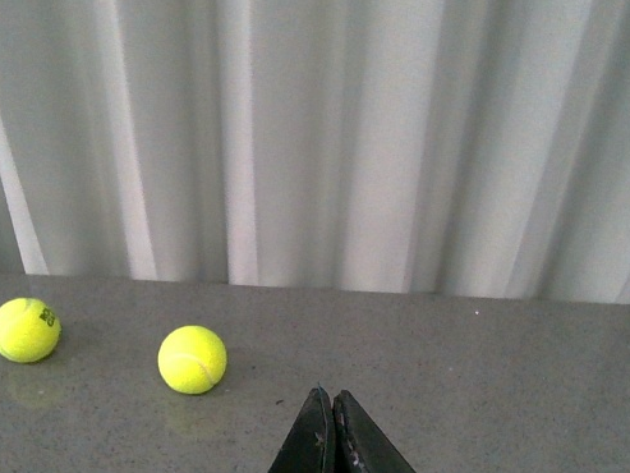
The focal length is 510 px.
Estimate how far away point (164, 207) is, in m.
0.659
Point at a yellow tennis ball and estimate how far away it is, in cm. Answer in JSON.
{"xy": [193, 353], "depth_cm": 48.6}
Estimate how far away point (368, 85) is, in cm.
58.1
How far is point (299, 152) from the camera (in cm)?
62.6
